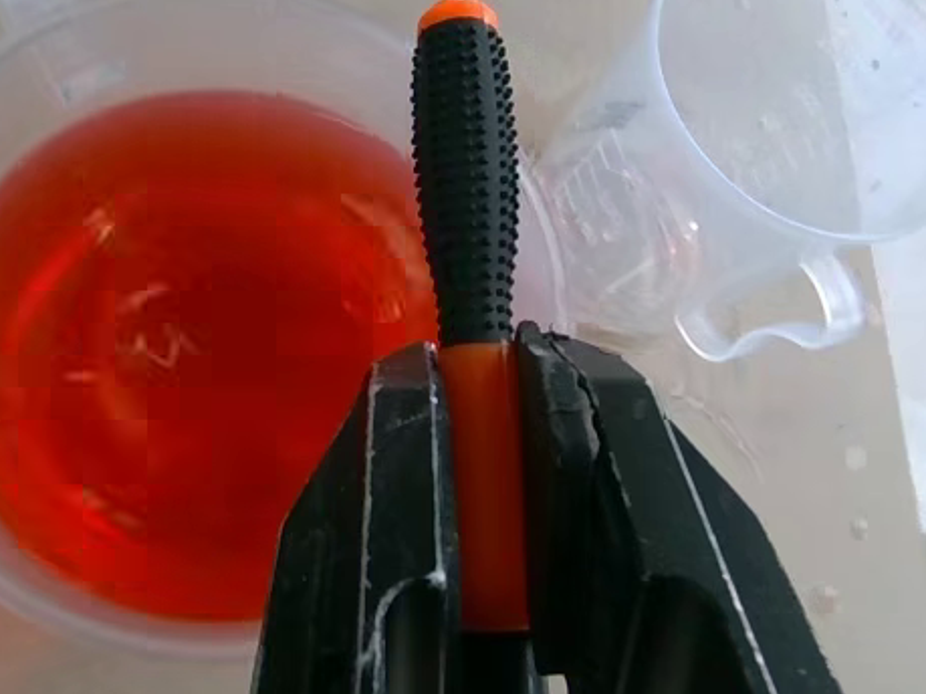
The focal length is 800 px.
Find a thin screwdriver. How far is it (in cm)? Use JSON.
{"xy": [467, 136], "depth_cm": 9.5}
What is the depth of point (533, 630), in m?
0.072
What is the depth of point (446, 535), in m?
0.060
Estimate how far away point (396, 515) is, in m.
0.062
